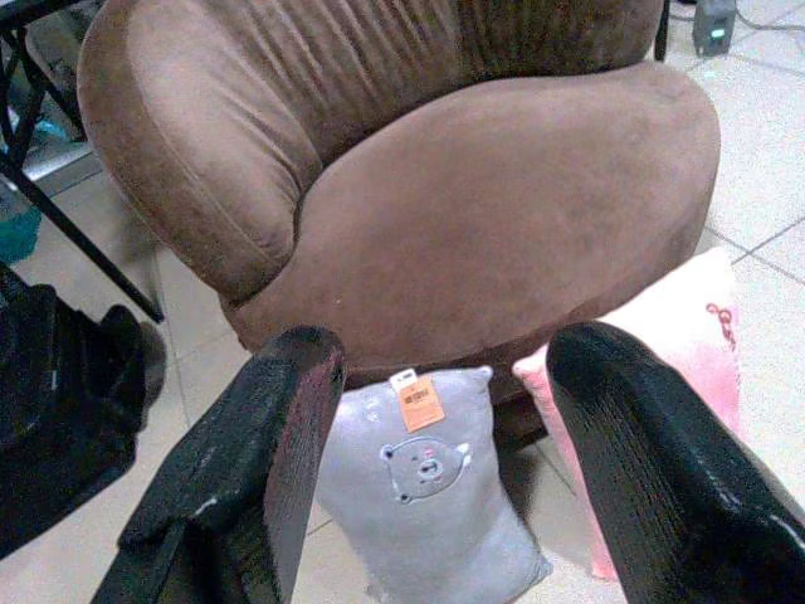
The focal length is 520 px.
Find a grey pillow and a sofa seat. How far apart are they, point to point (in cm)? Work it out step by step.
Grey pillow: pixel (428, 505), depth ≈ 58.0 cm
Sofa seat: pixel (503, 227), depth ≈ 63.8 cm
Difference in the image plane ≈ 33.4 cm
Depth difference = 63.8 − 58.0 = 5.8 cm
Distance = √(difference in the image plane² + depth difference²) = √(33.4² + 5.8²) = 33.9 cm
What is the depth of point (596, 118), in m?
0.733
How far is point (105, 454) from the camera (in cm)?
103.8
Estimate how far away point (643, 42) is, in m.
0.849
